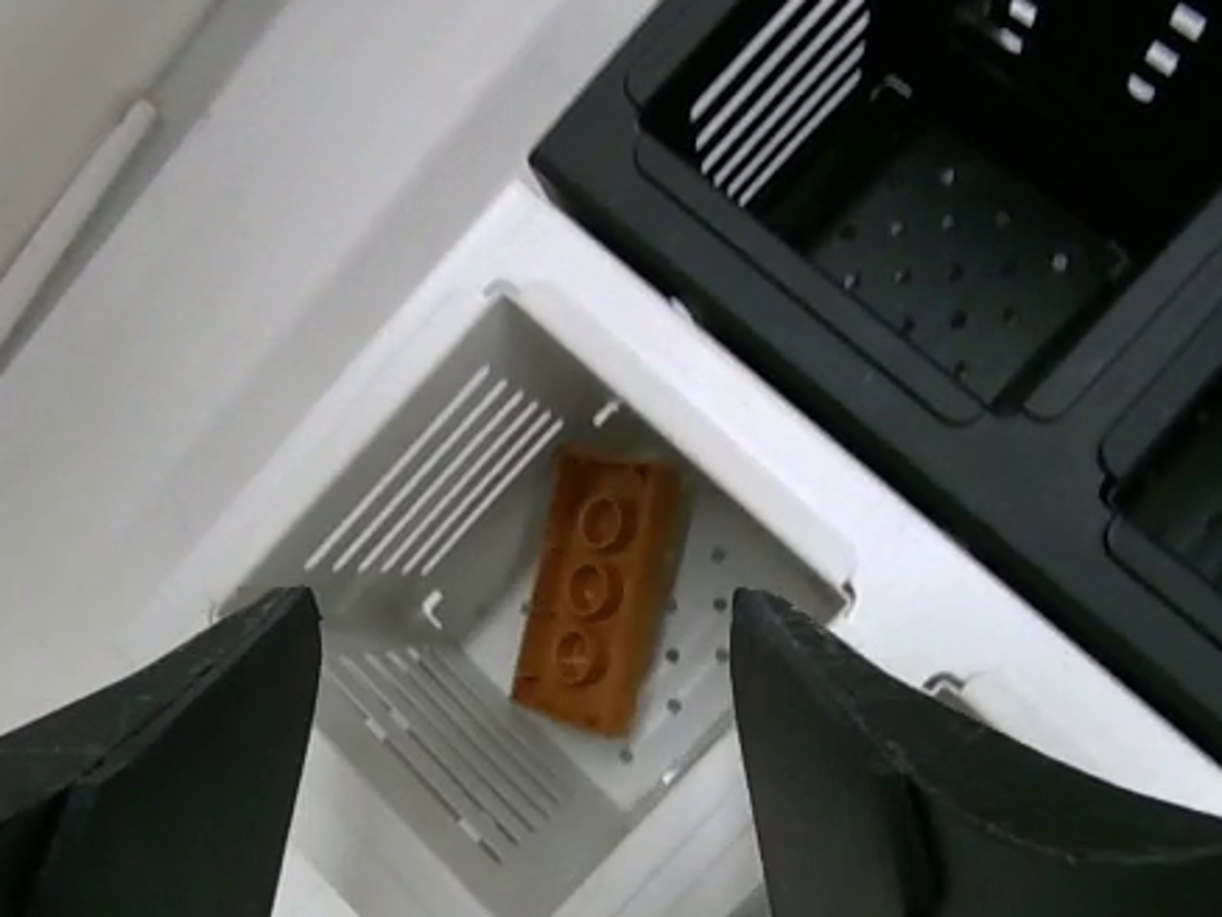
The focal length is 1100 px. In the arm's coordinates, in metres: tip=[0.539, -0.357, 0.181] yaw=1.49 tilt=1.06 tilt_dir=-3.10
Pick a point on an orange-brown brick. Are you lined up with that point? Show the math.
Orange-brown brick: at (611, 524)
Spot straight below the gripper: (636, 632)
Offset right in the image ≈ -0.006 m
Offset up in the image ≈ 0.027 m
Image right, in the arm's axes = (cos(yaw), sin(yaw)) = (cos(1.49), sin(1.49)) = (0.081, 0.997)
Image up, in the arm's axes = (-sin(yaw), cos(yaw)) = (-0.997, 0.081)
Move = offset right * image right + offset up * image up = -0.006 * (0.081, 0.997) + 0.027 * (-0.997, 0.081) = (-0.027, -0.004) m
Target = tip + move = (0.539, -0.357) + (-0.027, -0.004) = (0.512, -0.361) m
Length of the move = sqrt((-0.027)^2 + (-0.004)^2) = 0.027 m
Lined up (within 0.02 m)? 0.027 >= 0.02, so no
